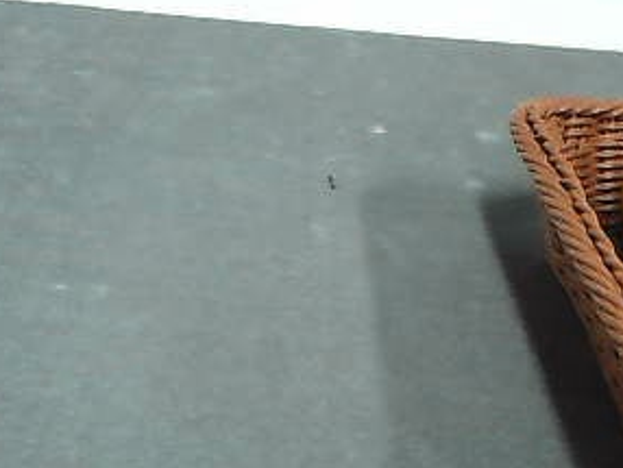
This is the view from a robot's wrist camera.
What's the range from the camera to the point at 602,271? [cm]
The camera is 32.1 cm from the point at 602,271.

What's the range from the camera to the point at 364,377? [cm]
The camera is 35.6 cm from the point at 364,377.

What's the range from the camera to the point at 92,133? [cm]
The camera is 53.1 cm from the point at 92,133.

